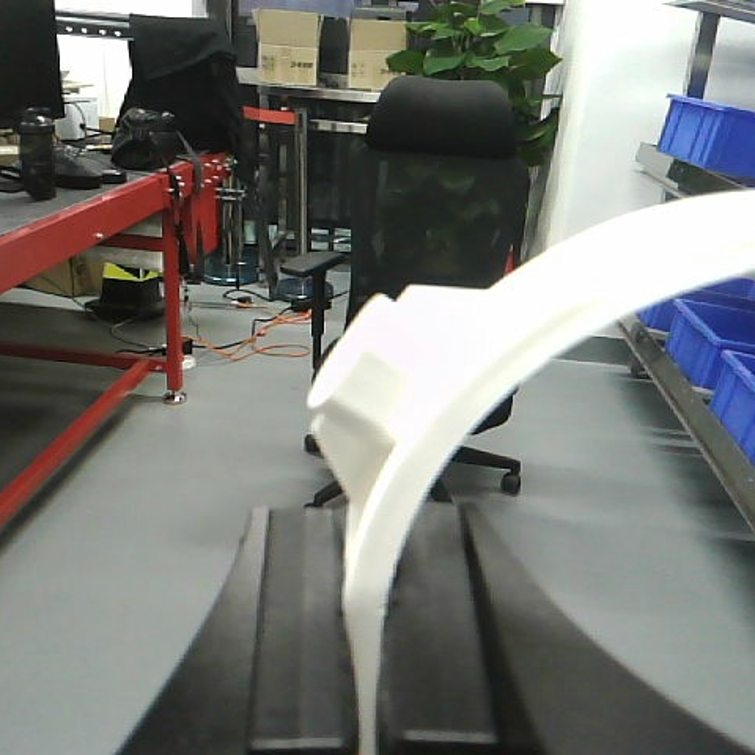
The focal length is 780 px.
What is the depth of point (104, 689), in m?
1.480
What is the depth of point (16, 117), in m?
1.979
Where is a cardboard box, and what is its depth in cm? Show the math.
Location: (288, 32)
Edge pixels: (257, 45), (319, 49)
Apparent size = √((319 - 257)² + (49 - 45)²) = 62 px
Real size ≈ 26.0 cm
Distance from the camera = focal length × real size / apparent size = 780 × 26.0 / 62 = 327.1 cm
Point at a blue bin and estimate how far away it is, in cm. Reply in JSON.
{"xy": [718, 137], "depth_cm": 205.0}
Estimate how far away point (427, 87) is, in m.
2.041
